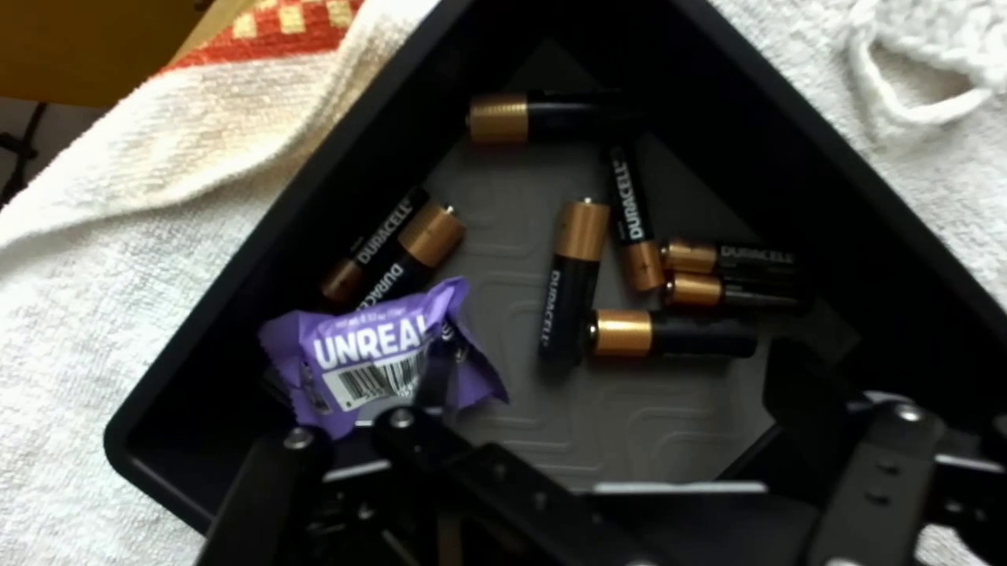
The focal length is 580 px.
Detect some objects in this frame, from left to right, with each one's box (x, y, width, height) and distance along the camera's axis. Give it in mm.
1. white towel: [0, 0, 1007, 566]; 176 mm
2. black plastic tray: [105, 0, 902, 531]; 153 mm
3. purple candy wrapper: [259, 277, 249, 162]; 149 mm
4. black and copper battery: [321, 186, 109, 121]; 167 mm
5. black and copper battery: [357, 201, 108, 109]; 161 mm
6. black and copper battery: [467, 90, 177, 54]; 155 mm
7. black and copper battery: [538, 198, 72, 177]; 165 mm
8. black and copper battery: [588, 310, 170, 48]; 167 mm
9. black and copper battery: [603, 143, 63, 149]; 168 mm
10. black and copper battery: [660, 238, 140, 42]; 168 mm
11. black and copper battery: [662, 272, 150, 41]; 169 mm

